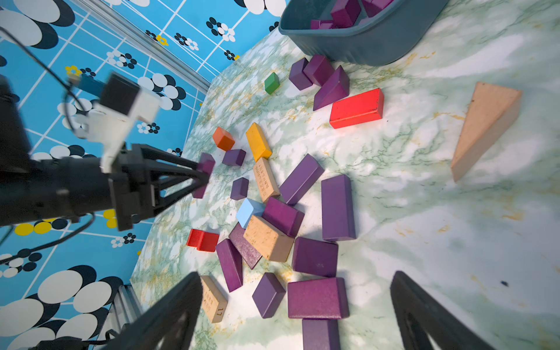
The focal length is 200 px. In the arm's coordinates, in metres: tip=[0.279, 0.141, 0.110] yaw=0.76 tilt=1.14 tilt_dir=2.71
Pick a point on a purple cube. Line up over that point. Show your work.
Purple cube: pixel (269, 293)
Where the gripper would land: (368, 290)
Error right in the picture ≈ -0.101 m
Error up in the picture ≈ -0.002 m
Picture right, in the arm's axes = (cos(yaw), sin(yaw)) = (cos(0.76), sin(0.76)) = (0.725, 0.689)
Picture up, in the arm's axes = (-sin(yaw), cos(yaw)) = (-0.689, 0.725)
Move = error right × picture right + error up × picture up = -0.101 × (0.725, 0.689) + (-0.002) × (-0.689, 0.725) = (-0.072, -0.071) m
New position = tip + move = (0.279, 0.141) + (-0.072, -0.071) = (0.207, 0.070) m
Length of the move = √((-0.072)² + (-0.071)²) = 0.101 m
Already lined up (within 0.02 m)? 0.101 ≥ 0.02, so no
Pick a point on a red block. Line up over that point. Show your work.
Red block: pixel (360, 108)
Where the gripper would land: (368, 290)
Error right in the picture ≈ 0.030 m (as if seen from straight overhead; perspective puts the point's pixel left of the landing spot)
Error up in the picture ≈ 0.164 m
Picture right, in the arm's axes = (cos(yaw), sin(yaw)) = (cos(0.76), sin(0.76)) = (0.725, 0.689)
Picture up, in the arm's axes = (-sin(yaw), cos(yaw)) = (-0.689, 0.725)
Move = error right × picture right + error up × picture up = 0.030 × (0.725, 0.689) + 0.164 × (-0.689, 0.725) = (-0.091, 0.140) m
New position = tip + move = (0.279, 0.141) + (-0.091, 0.140) = (0.188, 0.281) m
Length of the move = √((-0.091)² + 0.140²) = 0.167 m
Already lined up (within 0.02 m)? 0.167 ≥ 0.02, so no
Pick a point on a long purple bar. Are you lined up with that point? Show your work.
Long purple bar: pixel (306, 174)
Where the gripper would land: (368, 290)
Error right in the picture ≈ -0.047 m
Error up in the picture ≈ 0.115 m
Picture right, in the arm's axes = (cos(yaw), sin(yaw)) = (cos(0.76), sin(0.76)) = (0.725, 0.689)
Picture up, in the arm's axes = (-sin(yaw), cos(yaw)) = (-0.689, 0.725)
Move = error right × picture right + error up × picture up = -0.047 × (0.725, 0.689) + 0.115 × (-0.689, 0.725) = (-0.113, 0.051) m
New position = tip + move = (0.279, 0.141) + (-0.113, 0.051) = (0.166, 0.192) m
Length of the move = √((-0.113)² + 0.051²) = 0.124 m
Lined up (within 0.02 m)? 0.124 ≥ 0.02, so no
